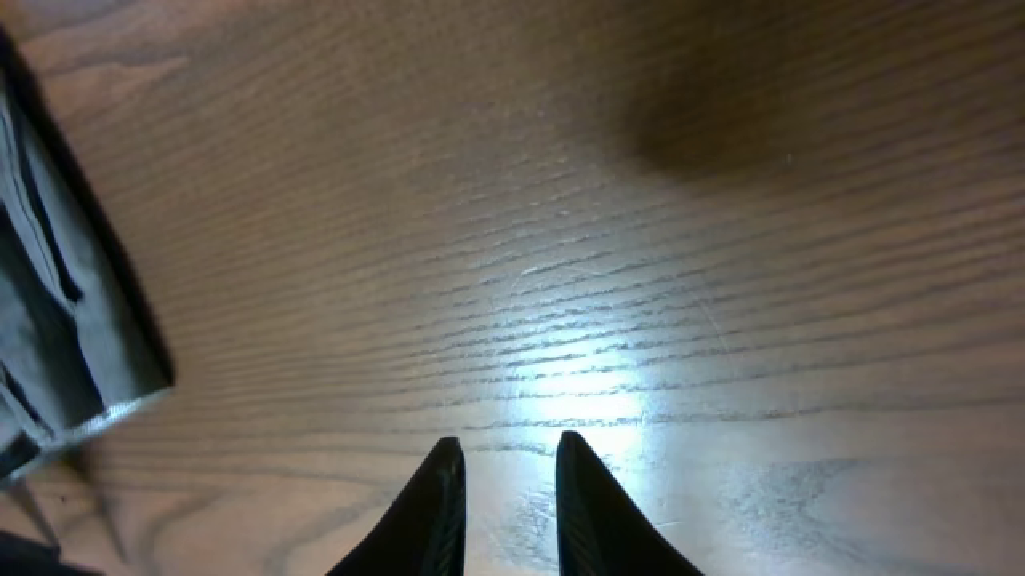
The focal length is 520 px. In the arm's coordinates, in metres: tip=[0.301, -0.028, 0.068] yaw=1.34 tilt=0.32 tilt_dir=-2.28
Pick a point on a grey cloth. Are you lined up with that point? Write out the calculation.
Grey cloth: pixel (80, 368)
Spot straight below the gripper: (580, 324)
Offset right in the picture ≈ -0.228 m
Offset up in the picture ≈ -0.044 m
Picture right, in the arm's axes = (cos(yaw), sin(yaw)) = (cos(1.34), sin(1.34)) = (0.229, 0.973)
Picture up, in the arm's axes = (-sin(yaw), cos(yaw)) = (-0.973, 0.229)
Move = offset right × picture right + offset up × picture up = -0.228 × (0.229, 0.973) + (-0.044) × (-0.973, 0.229) = (-0.009, -0.232) m
Target = tip + move = (0.301, -0.028) + (-0.009, -0.232) = (0.292, -0.260) m
Distance to move = √((-0.009)² + (-0.232)²) = 0.232 m
Lined up (within 0.02 m)? 0.232 ≥ 0.02, so no
